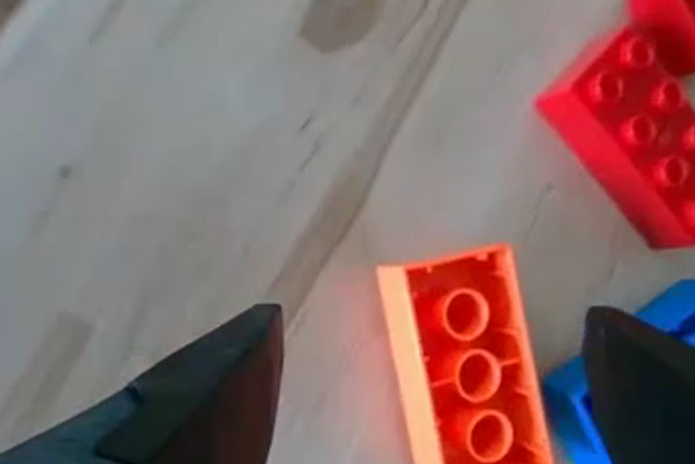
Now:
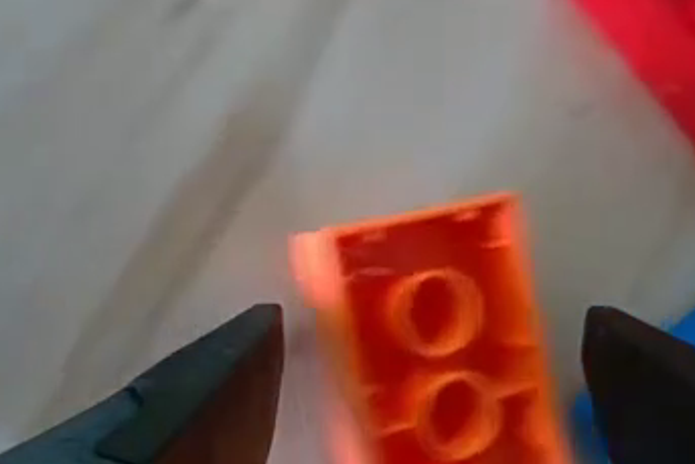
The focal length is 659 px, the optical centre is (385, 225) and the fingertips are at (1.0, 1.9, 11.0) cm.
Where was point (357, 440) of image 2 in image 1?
[417, 389]
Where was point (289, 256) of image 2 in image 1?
[376, 280]
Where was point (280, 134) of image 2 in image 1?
[363, 202]
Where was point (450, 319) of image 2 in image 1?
[472, 319]
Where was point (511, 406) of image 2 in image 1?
[507, 371]
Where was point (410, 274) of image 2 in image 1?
[448, 292]
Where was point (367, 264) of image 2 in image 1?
[424, 286]
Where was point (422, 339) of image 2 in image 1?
[455, 330]
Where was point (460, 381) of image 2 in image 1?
[478, 356]
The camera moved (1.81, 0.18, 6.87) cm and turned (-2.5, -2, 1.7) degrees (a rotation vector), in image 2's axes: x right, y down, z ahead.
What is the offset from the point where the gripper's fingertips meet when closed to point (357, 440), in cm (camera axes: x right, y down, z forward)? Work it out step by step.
Same point in image 1: (417, 389)
Lens distortion: small
Without the rotation = (417, 389) rotated by (2.5, 2, -1.7) degrees = (444, 358)
Shift in x = 444 − 357 = 87 px
Pixels from centre = 444 − 385 = 59 px
Depth = (focal length × move right − pixels from centre × move ahead) ÷ shift = (659 × 1.81 − 59 × 6.87) ÷ 87 = (1192.79 − 405.33) ÷ 87 = 787.46 ÷ 87 = 9.1 cm
Right of the camera = (x − centre x) × depth ÷ focal length = (357 − 385) × 9.1 ÷ 659 = -0.4 cm
Down from the camera = (y − centre y) × depth ÷ focal length = (440 − 225) × 9.1 ÷ 659 = 3.0 cm
Offset = (right, down, depth) − fingertips = (-0.4, 3.0, 9.1) − (1.0, 1.9, 11.0) = (-1.4, 1.1, -1.9) cm
Would closing now pinch that exact spot? yes
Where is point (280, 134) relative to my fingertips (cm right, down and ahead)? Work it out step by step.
Same point in image 1: (363, 202)
Lens distortion: small
Without the rotation = (363, 202) rotated by (2.5, 2, -1.7) degrees = (385, 173)
Shift in x = 385 − 280 = 105 px
Pixels from centre = 385 − 385 = 0 px
Depth = (focal length × move right − pixels from centre × move ahead) ÷ shift = (659 × 1.81 − 0 × 6.87) ÷ 105 = (1192.79 − 0) ÷ 105 = 1192.79 ÷ 105 = 11.4 cm
Right of the camera = (x − centre x) × depth ÷ focal length = (280 − 385) × 11.4 ÷ 659 = -1.8 cm
Down from the camera = (y − centre y) × depth ÷ focal length = (134 − 225) × 11.4 ÷ 659 = -1.6 cm
Offset = (right, down, depth) − fingertips = (-1.8, -1.6, 11.4) − (1.0, 1.9, 11.0) = (-2.8, -3.5, 0.4) cm
Would closing now pinch that exact spot? no
